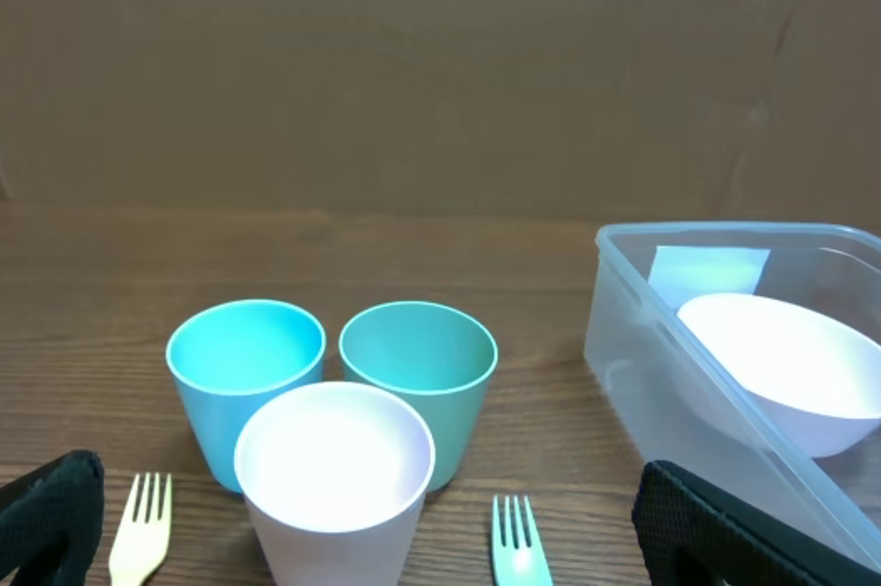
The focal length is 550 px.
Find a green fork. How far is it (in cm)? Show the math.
Position in the image: (518, 560)
Edge pixels: (491, 543), (538, 539)
Apparent size = sqrt((538 - 491)^2 + (543 - 539)^2) = 47 px
True size ≈ 2.3 cm
Distance from the camera = focal length * true size / apparent size = 550 * 2.3 / 47 = 26.9 cm
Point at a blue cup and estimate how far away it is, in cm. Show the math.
Position in the image: (247, 349)
Edge pixels: (195, 428), (284, 303)
Apparent size = sqrt((284 - 195)^2 + (428 - 303)^2) = 153 px
True size ≈ 7.7 cm
Distance from the camera = focal length * true size / apparent size = 550 * 7.7 / 153 = 27.7 cm
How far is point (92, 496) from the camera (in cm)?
9.2
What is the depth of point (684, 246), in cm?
36.3
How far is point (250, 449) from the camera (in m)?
0.21
